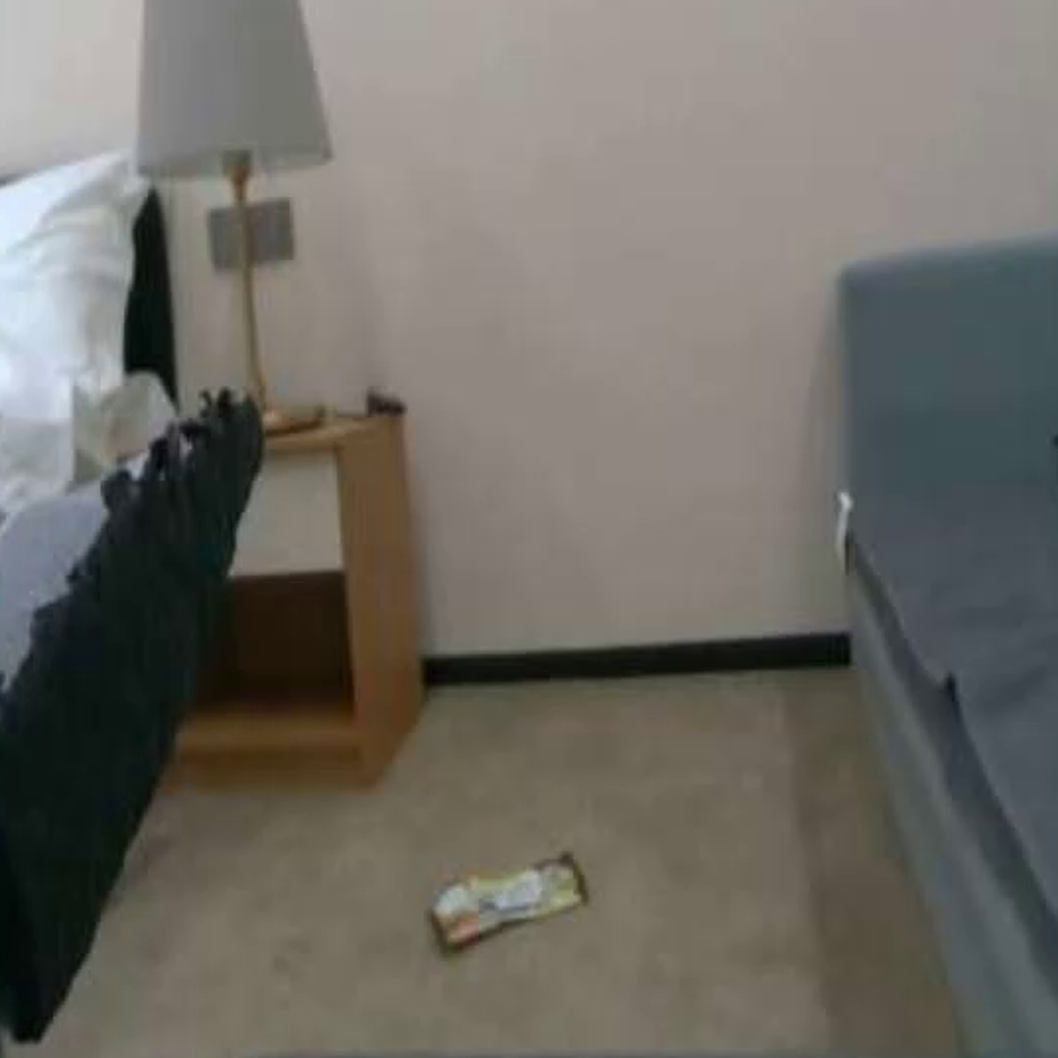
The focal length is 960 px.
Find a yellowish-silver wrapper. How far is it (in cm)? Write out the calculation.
Location: (511, 903)
Edge pixels: (430, 925), (581, 872)
Size in the image = √((581 - 430)² + (925 - 872)²) = 160 px
Physical size ≈ 20.4 cm
Depth = focal length · physical size / size in the image = 960 · 20.4 / 160 = 122.4 cm
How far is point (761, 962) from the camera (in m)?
1.08
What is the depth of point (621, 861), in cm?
128.8
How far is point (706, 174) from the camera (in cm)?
177.0
